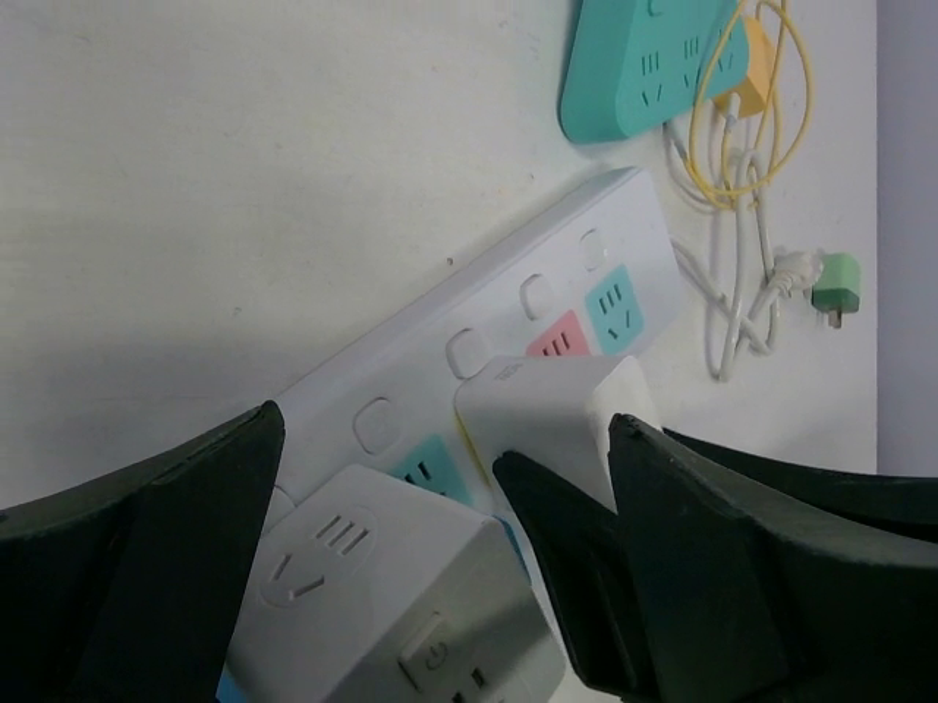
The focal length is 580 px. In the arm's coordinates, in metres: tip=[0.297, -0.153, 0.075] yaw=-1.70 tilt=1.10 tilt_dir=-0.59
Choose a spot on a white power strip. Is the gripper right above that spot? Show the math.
White power strip: pixel (584, 281)
Going straight down, the gripper lands at: (360, 414)
Gap right in the picture: about 0.103 m
Gap up in the picture: about 0.054 m
Picture right, in the arm's axes = (cos(yaw), sin(yaw)) = (cos(-1.70), sin(-1.70)) = (-0.129, -0.992)
Picture up, in the arm's axes = (-sin(yaw), cos(yaw)) = (0.992, -0.129)
Move = gap right * picture right + gap up * picture up = 0.103 * (-0.129, -0.992) + 0.054 * (0.992, -0.129) = (0.040, -0.109) m
Target = tip + move = (0.297, -0.153) + (0.040, -0.109) = (0.337, -0.262) m
Distance to move = sqrt(0.040^2 + (-0.109)^2) = 0.116 m
Lined up (within 0.02 m)? 0.116 >= 0.02, so no
